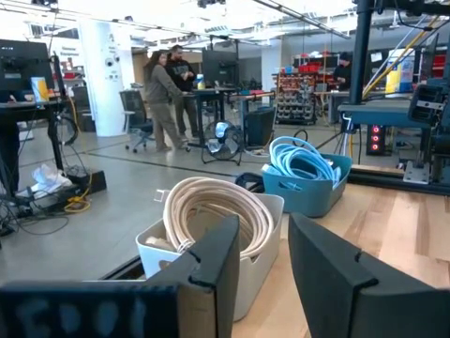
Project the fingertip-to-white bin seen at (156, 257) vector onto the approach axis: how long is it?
18 cm forward.
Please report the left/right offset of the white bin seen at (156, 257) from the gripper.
Should be 10 cm to the left.
